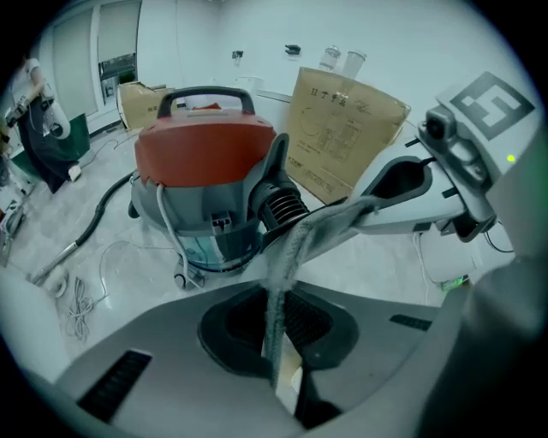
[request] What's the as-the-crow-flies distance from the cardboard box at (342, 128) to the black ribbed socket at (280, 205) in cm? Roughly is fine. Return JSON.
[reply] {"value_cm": 60}
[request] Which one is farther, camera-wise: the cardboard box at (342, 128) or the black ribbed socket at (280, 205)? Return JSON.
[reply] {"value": "cardboard box"}
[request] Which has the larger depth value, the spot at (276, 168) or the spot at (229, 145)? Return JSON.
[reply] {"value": "spot at (276, 168)"}
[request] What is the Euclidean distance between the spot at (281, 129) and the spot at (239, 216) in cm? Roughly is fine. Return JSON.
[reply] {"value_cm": 89}
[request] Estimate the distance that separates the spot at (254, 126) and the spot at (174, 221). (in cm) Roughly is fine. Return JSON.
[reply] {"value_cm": 14}
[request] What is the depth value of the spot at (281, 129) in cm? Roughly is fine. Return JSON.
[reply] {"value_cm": 81}
